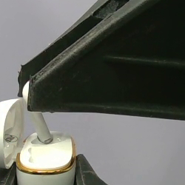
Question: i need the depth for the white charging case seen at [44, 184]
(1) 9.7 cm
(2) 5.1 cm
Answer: 1

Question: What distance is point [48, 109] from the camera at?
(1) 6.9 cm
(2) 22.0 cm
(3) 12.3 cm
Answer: 3

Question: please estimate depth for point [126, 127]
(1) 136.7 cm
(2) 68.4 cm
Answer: 2

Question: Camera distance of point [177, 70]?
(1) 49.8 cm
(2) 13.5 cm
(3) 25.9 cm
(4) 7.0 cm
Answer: 2

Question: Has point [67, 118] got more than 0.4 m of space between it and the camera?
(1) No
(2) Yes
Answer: 2

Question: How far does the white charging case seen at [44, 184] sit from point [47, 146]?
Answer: 2.3 cm

